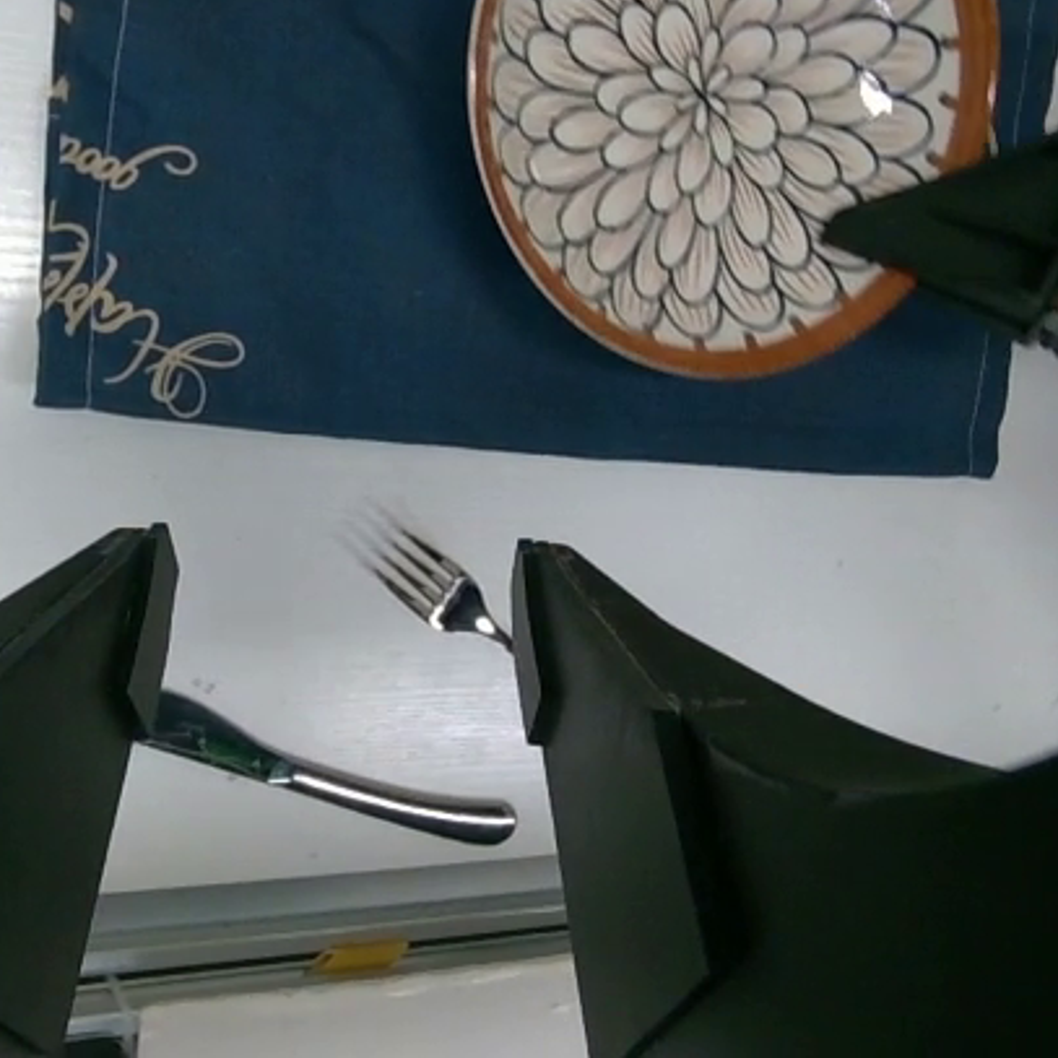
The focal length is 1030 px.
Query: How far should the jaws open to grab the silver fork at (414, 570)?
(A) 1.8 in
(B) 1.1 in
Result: B
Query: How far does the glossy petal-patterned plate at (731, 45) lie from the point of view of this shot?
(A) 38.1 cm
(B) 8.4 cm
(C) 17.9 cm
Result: A
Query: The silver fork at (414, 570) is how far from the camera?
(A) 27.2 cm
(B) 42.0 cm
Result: B
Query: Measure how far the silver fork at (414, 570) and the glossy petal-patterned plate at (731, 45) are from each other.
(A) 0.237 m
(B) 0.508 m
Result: A
